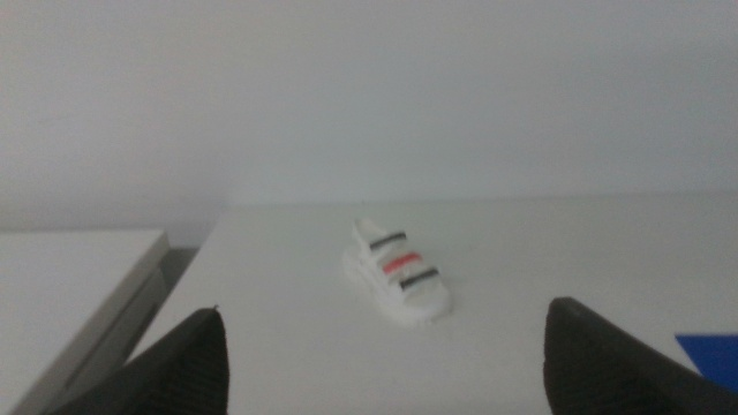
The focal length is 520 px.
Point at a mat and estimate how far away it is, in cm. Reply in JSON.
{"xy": [709, 357], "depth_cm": 37.5}
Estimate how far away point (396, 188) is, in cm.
64.2
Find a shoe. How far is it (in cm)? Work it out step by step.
Location: (397, 273)
Edge pixels: (370, 294), (418, 251)
Size in the image = √((418 − 370)² + (294 − 251)²) = 64 px
Actual size ≈ 5.7 cm
Distance from the camera = focal length × actual size ÷ size in the image = 520 × 5.7 ÷ 64 = 46.3 cm
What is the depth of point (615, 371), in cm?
8.9
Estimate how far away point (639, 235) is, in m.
0.544
